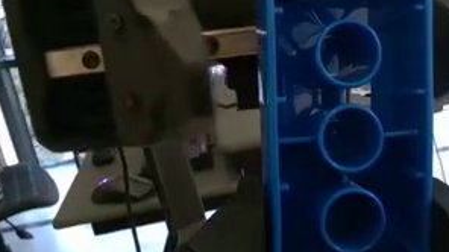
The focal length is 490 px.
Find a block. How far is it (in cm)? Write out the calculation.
Position in the image: (349, 131)
Endpoints: (263, 141), (433, 141)
Size in pixels = 433 - 263 = 170 px
Physical size ≈ 3.2 cm
Distance from the camera = focal length * physical size / size in pixels = 490 * 3.2 / 170 = 9.2 cm
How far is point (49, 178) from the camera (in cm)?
189.9
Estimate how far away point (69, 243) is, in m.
2.412
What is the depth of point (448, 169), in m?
3.057
